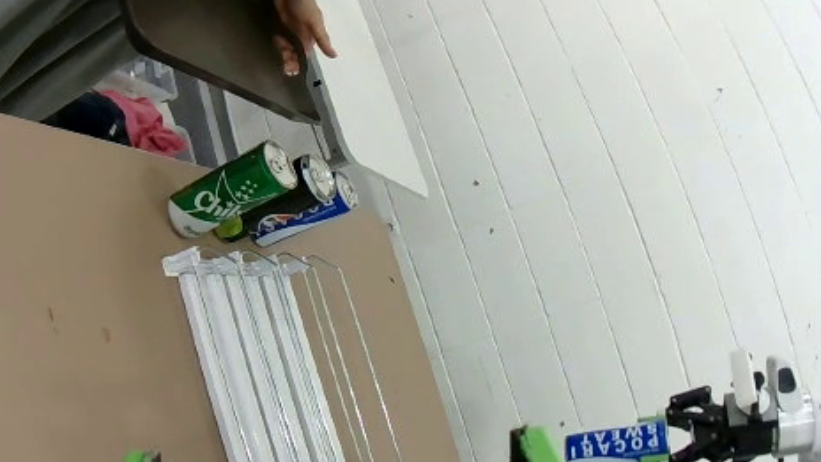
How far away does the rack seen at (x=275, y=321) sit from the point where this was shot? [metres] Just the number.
0.731
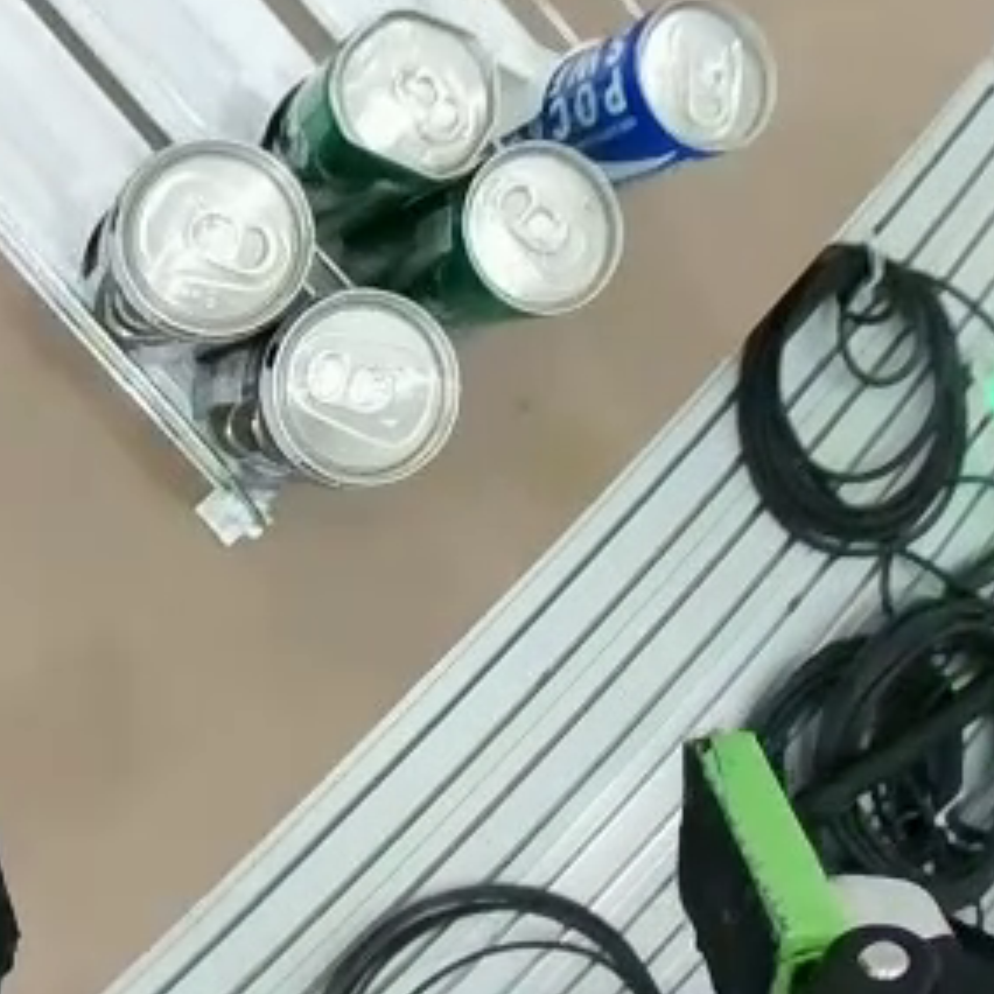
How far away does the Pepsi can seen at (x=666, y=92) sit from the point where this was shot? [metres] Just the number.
0.381
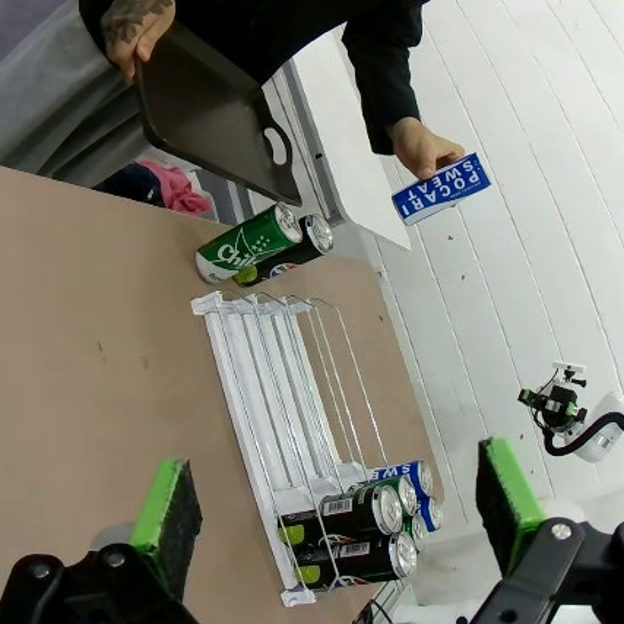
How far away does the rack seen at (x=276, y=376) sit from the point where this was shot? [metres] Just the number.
0.694
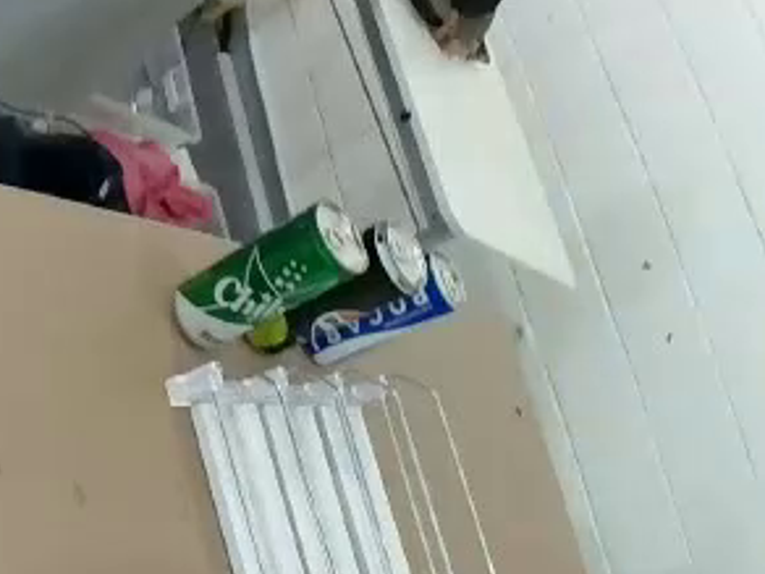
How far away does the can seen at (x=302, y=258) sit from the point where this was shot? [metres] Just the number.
0.571
